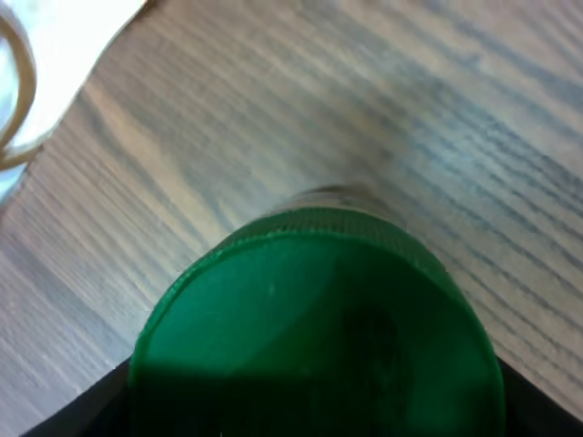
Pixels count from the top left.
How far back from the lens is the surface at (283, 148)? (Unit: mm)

About 149 mm.

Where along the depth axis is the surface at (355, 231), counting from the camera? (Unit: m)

About 0.062 m.

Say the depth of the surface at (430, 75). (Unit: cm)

About 13.6 cm.

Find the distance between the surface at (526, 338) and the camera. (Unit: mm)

About 140 mm.

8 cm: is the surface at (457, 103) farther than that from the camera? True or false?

True.

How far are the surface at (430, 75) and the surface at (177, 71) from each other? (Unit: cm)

About 9.4 cm.

